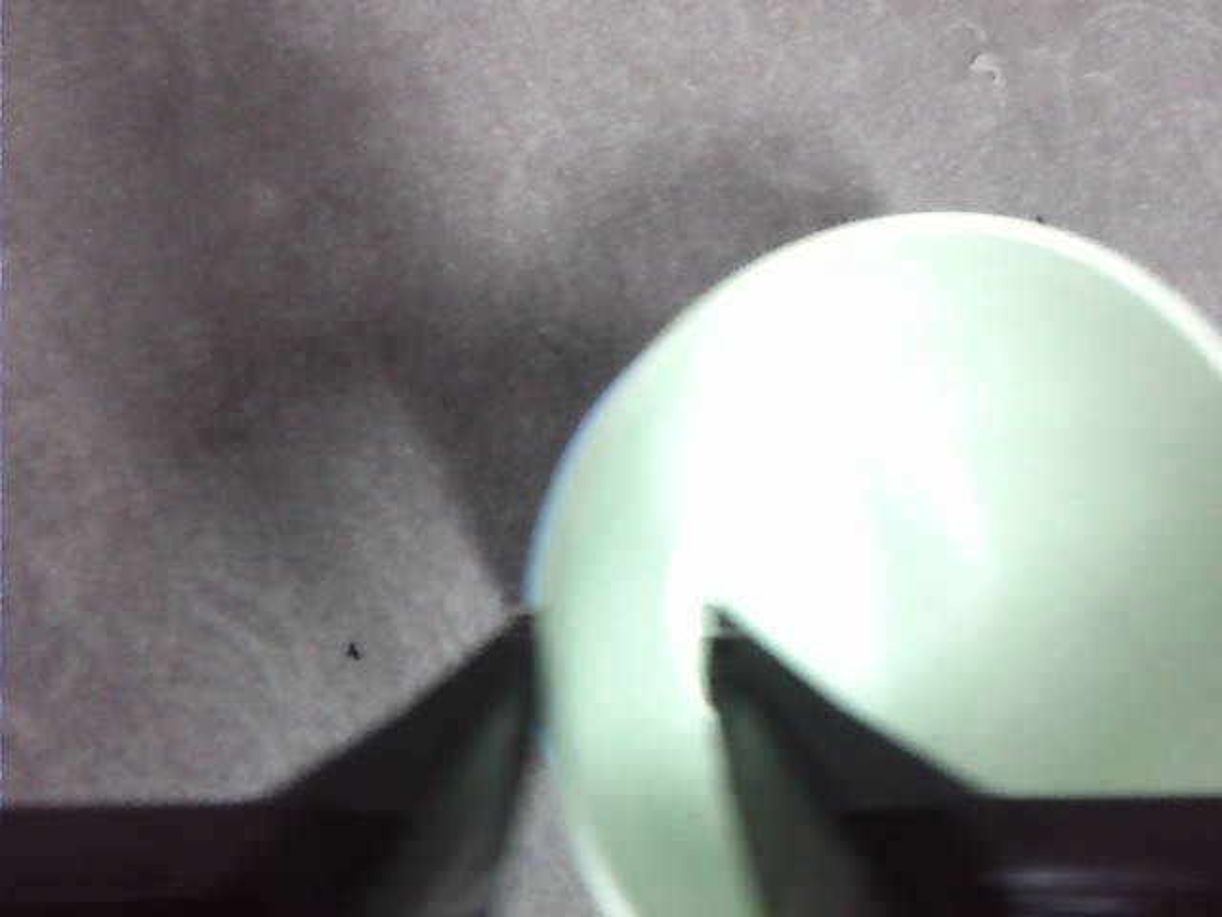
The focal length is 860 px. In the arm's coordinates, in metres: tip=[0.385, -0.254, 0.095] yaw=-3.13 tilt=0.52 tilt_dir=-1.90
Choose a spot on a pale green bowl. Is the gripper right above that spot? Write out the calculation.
Pale green bowl: pixel (923, 444)
Going straight down, the gripper lands at: (598, 625)
Offset right in the image ≈ 0.081 m
Offset up in the image ≈ 0.039 m
Image right, in the arm's axes = (cos(yaw), sin(yaw)) = (cos(-3.13), sin(-3.13)) = (-1.000, -0.012)
Image up, in the arm's axes = (-sin(yaw), cos(yaw)) = (0.012, -1.000)
Move = offset right * image right + offset up * image up = 0.081 * (-1.000, -0.012) + 0.039 * (0.012, -1.000) = (-0.081, -0.040) m
New position = tip + move = (0.385, -0.254) + (-0.081, -0.040) = (0.304, -0.294) m
Length of the move = sqrt((-0.081)^2 + (-0.040)^2) = 0.090 m
Lined up (within 0.02 m)? 0.090 >= 0.02, so no
